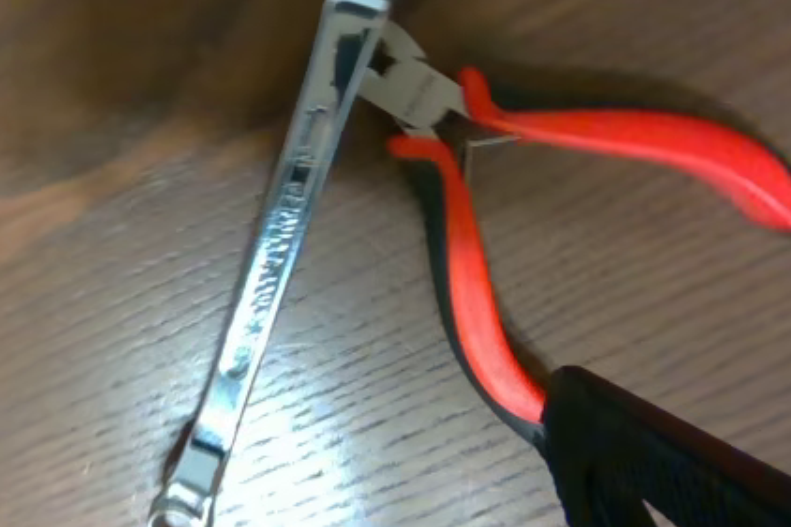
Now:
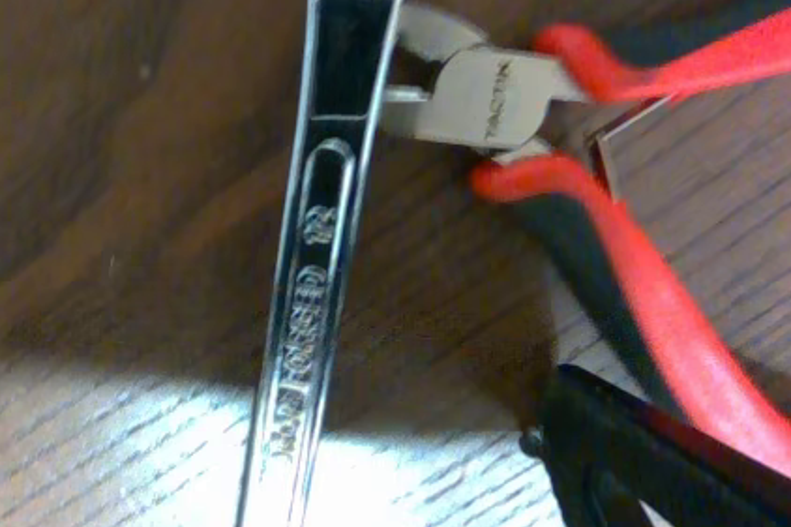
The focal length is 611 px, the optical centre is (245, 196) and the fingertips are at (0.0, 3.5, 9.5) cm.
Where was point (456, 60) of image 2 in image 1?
[404, 62]
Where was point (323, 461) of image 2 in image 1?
[281, 324]
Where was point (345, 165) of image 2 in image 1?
[322, 124]
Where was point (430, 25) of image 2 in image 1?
[396, 36]
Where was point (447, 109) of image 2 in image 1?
[389, 89]
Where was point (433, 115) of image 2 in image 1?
[381, 90]
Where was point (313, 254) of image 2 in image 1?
[299, 174]
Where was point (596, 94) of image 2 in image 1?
[474, 115]
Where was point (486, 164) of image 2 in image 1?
[399, 132]
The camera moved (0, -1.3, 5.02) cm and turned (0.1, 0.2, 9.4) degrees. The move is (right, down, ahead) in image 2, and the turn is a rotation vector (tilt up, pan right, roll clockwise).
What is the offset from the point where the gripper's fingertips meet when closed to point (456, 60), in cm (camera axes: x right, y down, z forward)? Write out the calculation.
Same point in image 1: (404, 62)
Lens distortion: small
Corrected for the turn = (404, 62) rotated by (-0.1, -0.2, -9.4) degrees = (378, 39)
Parallax in x = 378 - 456 = -78 px
Pixels from centre = 378 - 245 = 133 px
Depth = (focal length · move right - pixels from centre · move ahead) / parallax = (611 · 0 - 133 · 5.02) / (-78) = (0 - 667.66) / (-78) = -667.66 / (-78) = 8.6 cm
Right of the camera = (x - centre x) · depth / focal length = (456 - 245) · 8.6 / 611 = 3.0 cm
Down from the camera = (y - centre y) · depth / focal length = (60 - 196) · 8.6 / 611 = -1.9 cm
From the fingertips = (right, down, depth) - fingertips = (3.0, -1.9, 8.6) - (0.0, 3.5, 9.5) = (3.0, -5.4, -0.9) cm
Is that point where the fingertips would close? no
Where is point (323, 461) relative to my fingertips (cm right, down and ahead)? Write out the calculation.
Same point in image 1: (281, 324)
Lens distortion: small
Corrected for the turn = (281, 324) rotated by (-0.1, -0.2, -9.4) degrees = (299, 318)
Parallax in y = 318 - 461 = -143 px
Pixels from centre = 318 - 196 = 122 px
Depth = (focal length · move down - pixels from centre · move ahead) / parallax = (611 · (-1.3) - 122 · 5.02) / (-143) = (-794.3 - 612.44) / (-143) = -1406.74 / (-143) = 9.8 cm
Right of the camera = (x - centre x) · depth / focal length = (323 - 245) · 9.8 / 611 = 1.3 cm
Down from the camera = (y - centre y) · depth / focal length = (461 - 196) · 9.8 / 611 = 4.3 cm
From the fingertips = (right, down, depth) - fingertips = (1.3, 4.3, 9.8) - (0.0, 3.5, 9.5) = (1.3, 0.8, 0.3) cm
Is that point where the fingertips would close? yes
